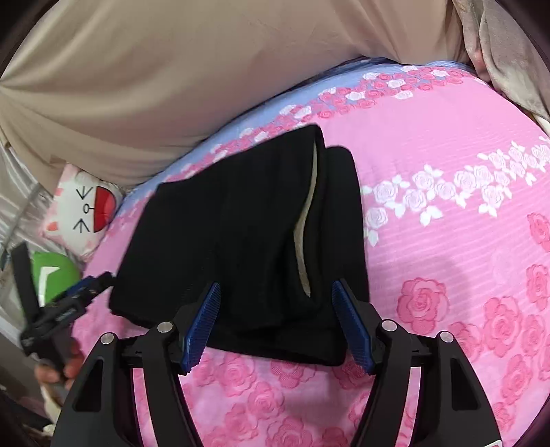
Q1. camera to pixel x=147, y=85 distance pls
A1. around 0.294 m

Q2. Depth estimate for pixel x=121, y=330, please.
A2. around 0.237 m

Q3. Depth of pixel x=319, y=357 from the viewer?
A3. around 0.107 m

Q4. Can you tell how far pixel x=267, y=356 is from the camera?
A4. around 0.126 m

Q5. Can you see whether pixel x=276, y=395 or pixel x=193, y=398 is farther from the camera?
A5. pixel x=193, y=398

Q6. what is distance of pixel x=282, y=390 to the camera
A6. around 0.109 m

